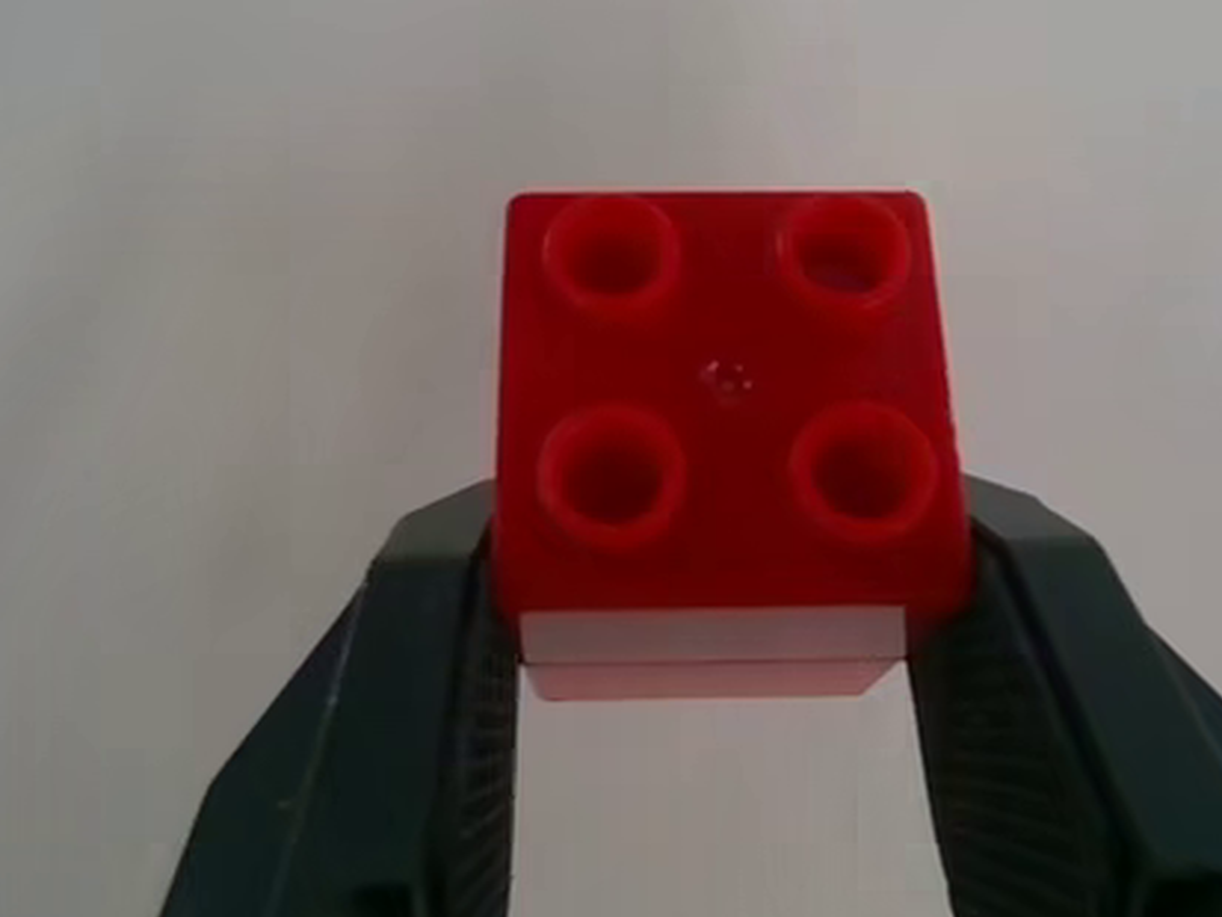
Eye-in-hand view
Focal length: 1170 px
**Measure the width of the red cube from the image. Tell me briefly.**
Around 1.2 in across.

